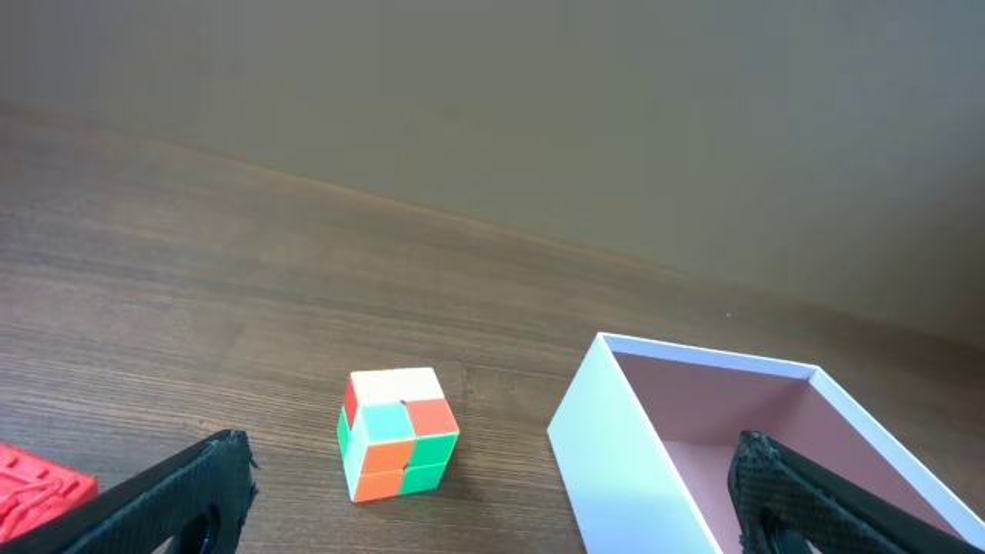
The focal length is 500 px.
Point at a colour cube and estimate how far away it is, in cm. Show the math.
Location: (397, 428)
Edges: (387, 369), (408, 492)
Apparent size = √((408 - 387)² + (492 - 369)²) = 125 px
True size ≈ 6.7 cm
Depth = focal length × true size / apparent size = 500 × 6.7 / 125 = 26.8 cm
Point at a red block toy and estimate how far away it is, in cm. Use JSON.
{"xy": [42, 490], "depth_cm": 16.2}
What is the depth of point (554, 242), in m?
0.644
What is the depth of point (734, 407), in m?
0.370
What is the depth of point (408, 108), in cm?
55.2
